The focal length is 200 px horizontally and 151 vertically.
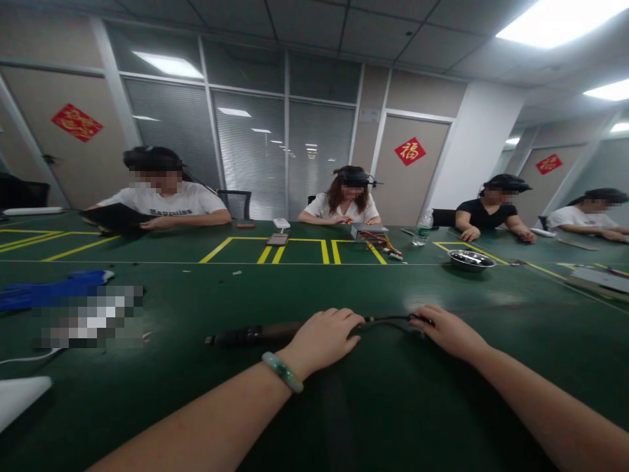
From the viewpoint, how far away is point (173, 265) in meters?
0.696

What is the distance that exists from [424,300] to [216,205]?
1183 mm

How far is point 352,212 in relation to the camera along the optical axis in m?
1.303

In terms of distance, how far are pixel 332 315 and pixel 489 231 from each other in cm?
162.5

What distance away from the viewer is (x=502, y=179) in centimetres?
114.8

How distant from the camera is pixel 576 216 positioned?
4.927ft

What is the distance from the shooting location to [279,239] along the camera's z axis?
89.6 cm

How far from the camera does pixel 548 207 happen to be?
335.3cm

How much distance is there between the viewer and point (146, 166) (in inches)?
41.21

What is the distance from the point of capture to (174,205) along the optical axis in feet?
3.927

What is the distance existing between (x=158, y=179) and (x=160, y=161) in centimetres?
11.1

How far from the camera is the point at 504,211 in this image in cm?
134.5

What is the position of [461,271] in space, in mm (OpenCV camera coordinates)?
(550, 176, 681)

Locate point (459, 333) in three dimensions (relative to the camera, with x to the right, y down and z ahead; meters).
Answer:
(0.258, 0.229, 0.326)

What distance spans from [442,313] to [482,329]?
461mm

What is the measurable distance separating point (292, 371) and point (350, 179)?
3.563 feet

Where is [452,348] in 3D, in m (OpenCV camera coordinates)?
(0.237, 0.256, 0.316)
